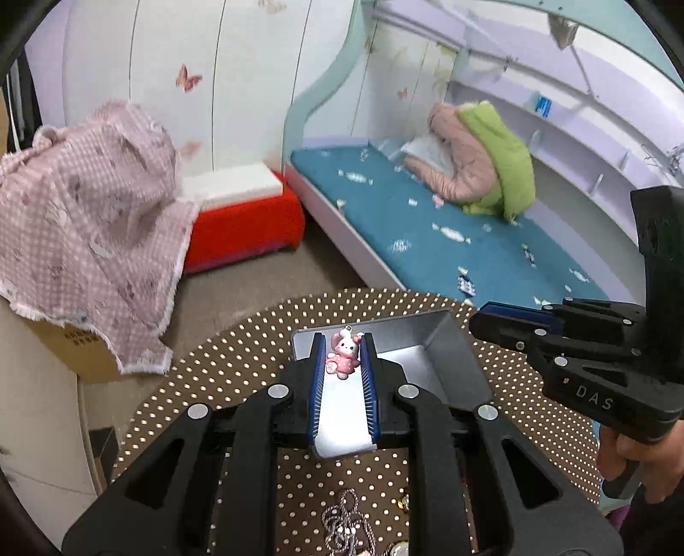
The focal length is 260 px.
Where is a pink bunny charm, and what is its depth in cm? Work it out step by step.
Position in the image: (343, 362)
Edge pixels: (339, 378), (350, 331)
Apparent size = √((350 - 339)² + (378 - 331)²) = 48 px
Physical size ≈ 2.4 cm
Depth = focal length × physical size / apparent size = 260 × 2.4 / 48 = 13.0 cm
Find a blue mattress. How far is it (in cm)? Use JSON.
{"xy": [514, 263], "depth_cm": 92.9}
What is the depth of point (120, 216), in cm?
52.4
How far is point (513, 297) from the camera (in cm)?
77.6
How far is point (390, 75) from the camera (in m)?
1.195
